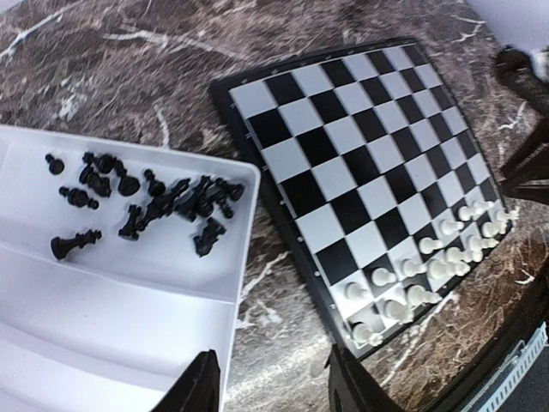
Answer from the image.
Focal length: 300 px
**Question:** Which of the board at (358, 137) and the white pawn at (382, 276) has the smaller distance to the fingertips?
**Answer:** white pawn

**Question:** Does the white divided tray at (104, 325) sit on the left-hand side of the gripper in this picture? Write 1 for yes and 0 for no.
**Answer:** 1

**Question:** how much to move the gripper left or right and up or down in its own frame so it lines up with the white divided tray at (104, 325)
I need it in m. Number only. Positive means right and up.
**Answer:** -0.140, -0.089

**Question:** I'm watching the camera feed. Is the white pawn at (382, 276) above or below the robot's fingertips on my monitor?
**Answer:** above

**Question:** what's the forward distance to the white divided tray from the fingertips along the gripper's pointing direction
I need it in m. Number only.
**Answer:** 0.087

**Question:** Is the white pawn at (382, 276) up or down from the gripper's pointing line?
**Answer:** down

